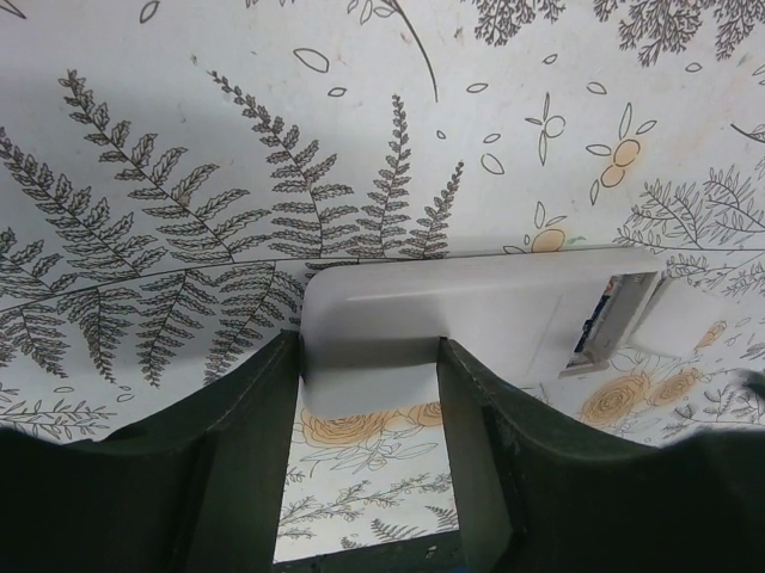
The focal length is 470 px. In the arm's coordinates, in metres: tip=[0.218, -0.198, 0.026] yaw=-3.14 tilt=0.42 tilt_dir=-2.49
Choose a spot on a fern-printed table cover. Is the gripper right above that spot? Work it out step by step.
Fern-printed table cover: pixel (203, 154)
Going straight down, the gripper lands at: (368, 347)
Offset right in the image ~ -0.037 m
Offset up in the image ~ 0.063 m
Image right, in the arm's axes = (cos(yaw), sin(yaw)) = (cos(-3.14), sin(-3.14)) = (-1.000, -0.002)
Image up, in the arm's axes = (-sin(yaw), cos(yaw)) = (0.002, -1.000)
Move = offset right * image right + offset up * image up = -0.037 * (-1.000, -0.002) + 0.063 * (0.002, -1.000) = (0.037, -0.063) m
Goal = tip + move = (0.218, -0.198) + (0.037, -0.063) = (0.255, -0.261) m
Length of the move = sqrt(0.037**2 + (-0.063)**2) = 0.073 m
Lined up (within 0.02 m)? 0.073 >= 0.02, so no
